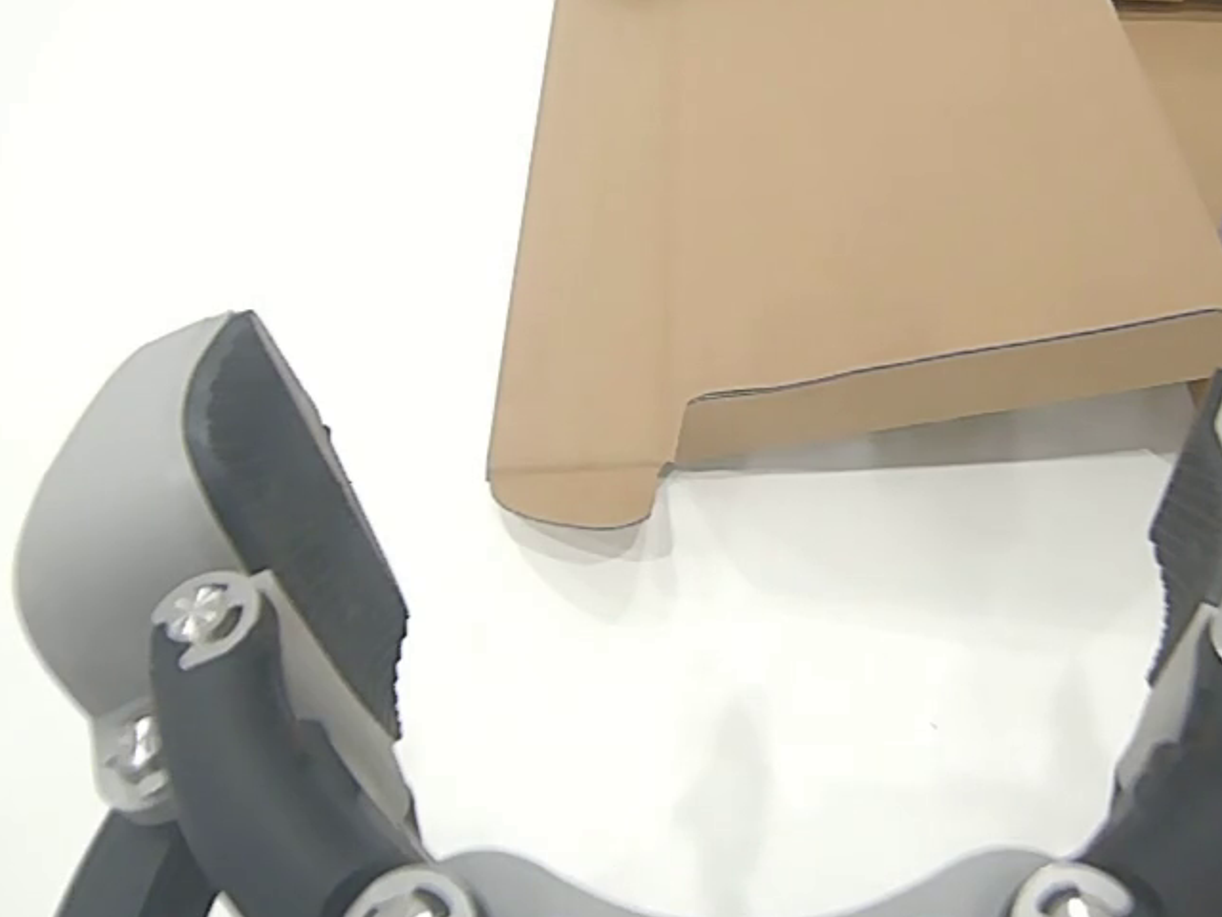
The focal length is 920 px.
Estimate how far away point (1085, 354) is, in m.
0.278
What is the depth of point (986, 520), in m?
0.328
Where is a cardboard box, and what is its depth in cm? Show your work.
Position in the image: (850, 170)
Edges: (523, 225), (1139, 71)
Size in the image = √((1139 − 523)² + (225 − 71)²) = 635 px
True size ≈ 26.8 cm
Depth = focal length × true size / size in the image = 920 × 26.8 / 635 = 38.8 cm
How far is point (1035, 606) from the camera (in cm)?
31.1
